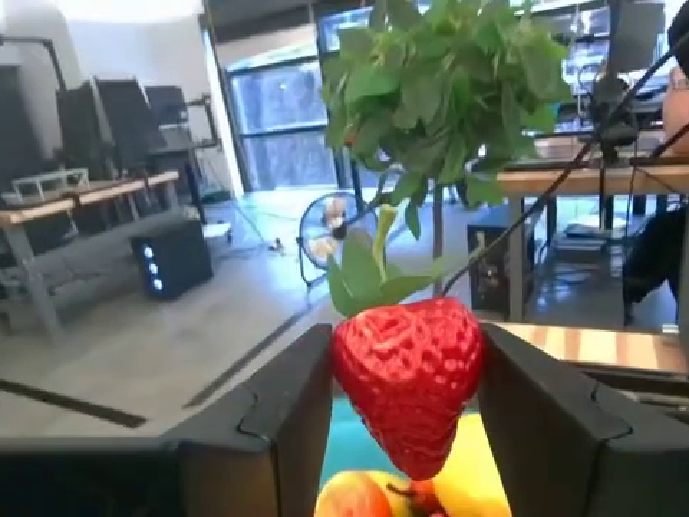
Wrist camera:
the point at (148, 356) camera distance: 2.6 meters
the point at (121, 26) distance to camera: 4.2 meters
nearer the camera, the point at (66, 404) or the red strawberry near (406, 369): The red strawberry near (406, 369)
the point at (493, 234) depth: 2.3 meters
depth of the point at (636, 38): 2.4 meters
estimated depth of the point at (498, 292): 2.3 meters
